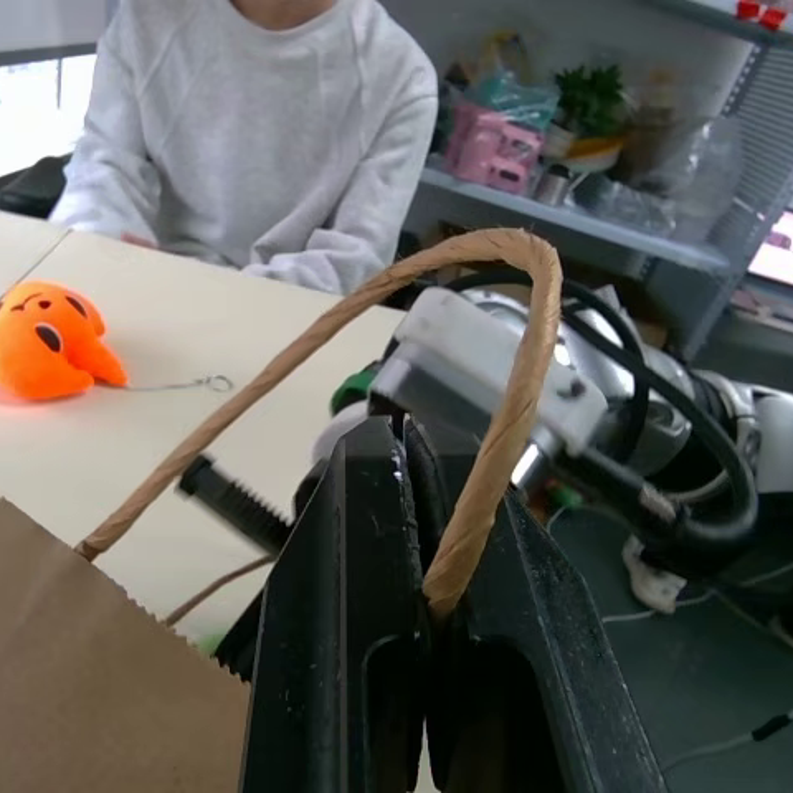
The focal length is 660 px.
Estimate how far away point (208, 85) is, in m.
0.802
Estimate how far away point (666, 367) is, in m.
0.269
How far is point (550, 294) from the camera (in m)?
0.072
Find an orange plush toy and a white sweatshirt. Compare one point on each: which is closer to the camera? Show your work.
Orange plush toy: at (43, 351), depth: about 41.6 cm
White sweatshirt: at (256, 149), depth: about 83.2 cm
Depths: 41.6 < 83.2
Closer: orange plush toy
